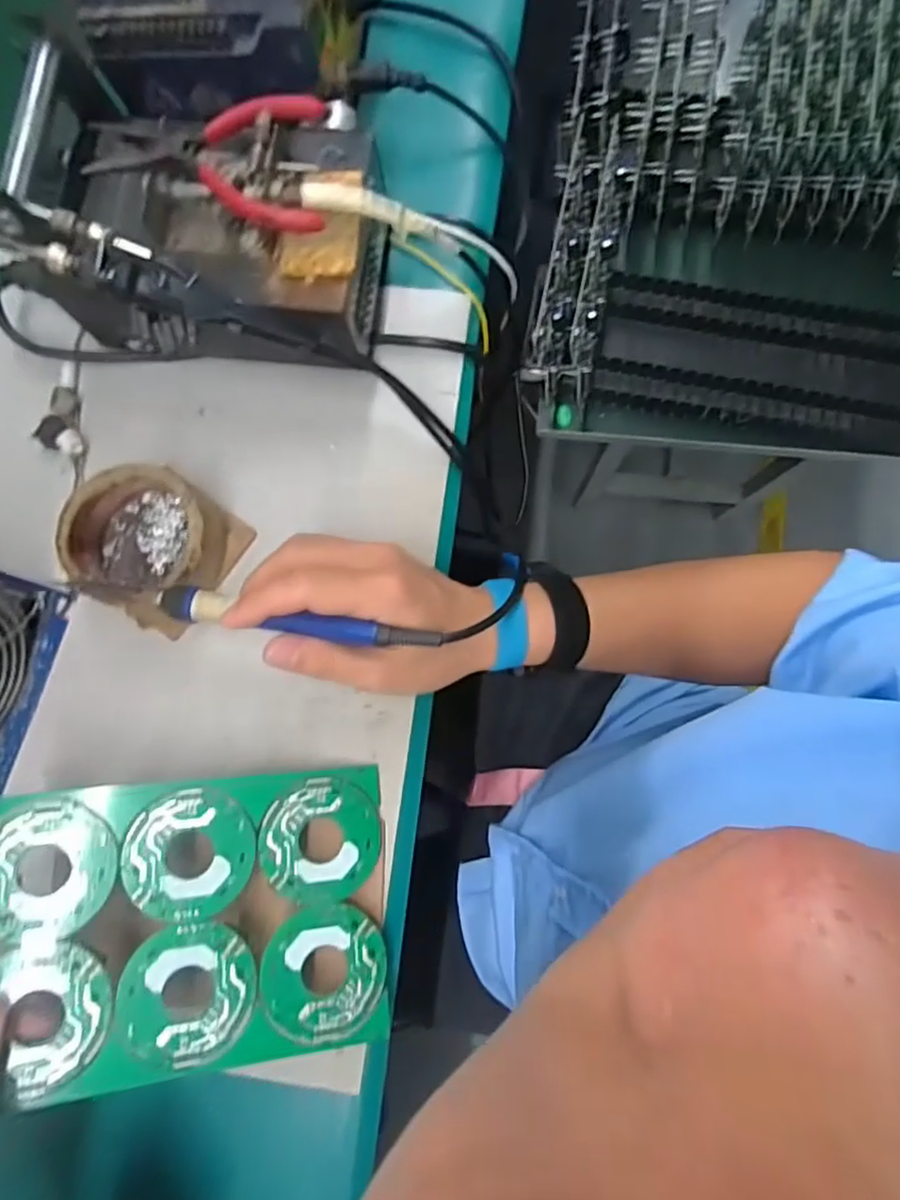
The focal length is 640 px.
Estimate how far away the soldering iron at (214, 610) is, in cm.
32.7
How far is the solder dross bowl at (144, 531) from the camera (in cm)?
38.5
